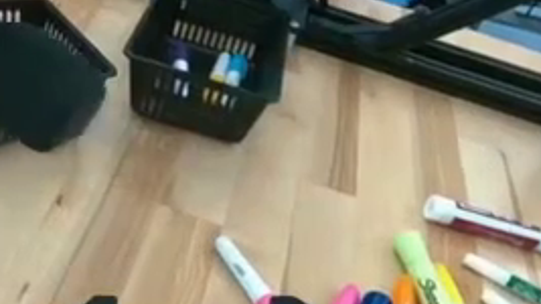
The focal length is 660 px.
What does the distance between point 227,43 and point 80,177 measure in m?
0.227

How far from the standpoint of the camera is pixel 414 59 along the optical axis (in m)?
0.678

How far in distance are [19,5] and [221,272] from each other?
0.820 feet

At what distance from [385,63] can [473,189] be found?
0.561 ft

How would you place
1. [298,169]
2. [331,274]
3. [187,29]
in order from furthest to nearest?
[187,29], [298,169], [331,274]

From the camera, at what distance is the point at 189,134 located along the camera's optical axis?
49.3 centimetres

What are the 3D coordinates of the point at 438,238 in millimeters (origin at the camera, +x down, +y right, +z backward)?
(62, 115, -490)

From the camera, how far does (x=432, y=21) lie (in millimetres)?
655

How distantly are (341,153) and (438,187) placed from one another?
0.078 metres

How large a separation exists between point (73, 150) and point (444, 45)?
435mm

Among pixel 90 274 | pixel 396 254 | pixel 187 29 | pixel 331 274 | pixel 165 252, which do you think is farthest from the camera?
pixel 187 29

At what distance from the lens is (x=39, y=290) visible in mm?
332

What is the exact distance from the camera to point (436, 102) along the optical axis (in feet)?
2.180

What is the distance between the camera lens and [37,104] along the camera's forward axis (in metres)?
0.191

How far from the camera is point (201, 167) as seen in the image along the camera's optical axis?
0.466 metres

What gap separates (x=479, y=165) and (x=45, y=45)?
46.2 centimetres

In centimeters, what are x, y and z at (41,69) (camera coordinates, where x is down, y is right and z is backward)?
(-2.5, -7.0, -19.5)

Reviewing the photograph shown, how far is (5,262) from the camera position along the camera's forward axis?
33.8cm

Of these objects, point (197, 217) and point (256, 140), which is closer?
point (197, 217)

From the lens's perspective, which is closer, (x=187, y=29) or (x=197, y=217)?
(x=197, y=217)

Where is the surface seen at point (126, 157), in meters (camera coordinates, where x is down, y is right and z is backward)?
(0.003, -0.099, -0.447)

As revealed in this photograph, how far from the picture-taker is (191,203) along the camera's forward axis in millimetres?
430

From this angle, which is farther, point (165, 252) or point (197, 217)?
point (197, 217)
